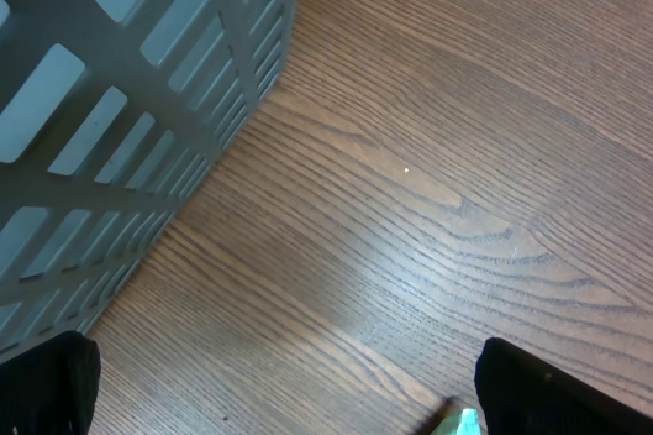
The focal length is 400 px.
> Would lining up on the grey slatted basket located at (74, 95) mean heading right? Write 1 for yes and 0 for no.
0
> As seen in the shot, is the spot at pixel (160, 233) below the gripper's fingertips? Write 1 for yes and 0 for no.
0
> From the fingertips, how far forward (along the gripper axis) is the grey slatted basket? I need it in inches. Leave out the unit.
1.3
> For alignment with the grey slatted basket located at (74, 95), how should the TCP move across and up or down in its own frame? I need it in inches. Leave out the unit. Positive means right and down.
[-2.1, -2.1]
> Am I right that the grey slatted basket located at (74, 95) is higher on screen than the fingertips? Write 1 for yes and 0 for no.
1
